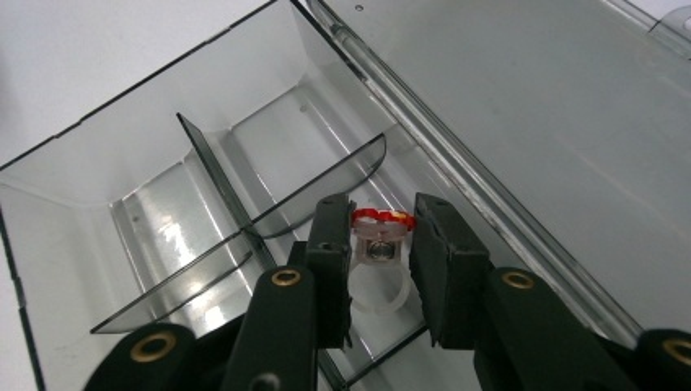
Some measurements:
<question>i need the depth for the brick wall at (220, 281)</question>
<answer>Not visible.</answer>
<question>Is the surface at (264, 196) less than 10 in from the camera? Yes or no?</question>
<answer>Yes.</answer>
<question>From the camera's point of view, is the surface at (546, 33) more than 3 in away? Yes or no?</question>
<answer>Yes.</answer>
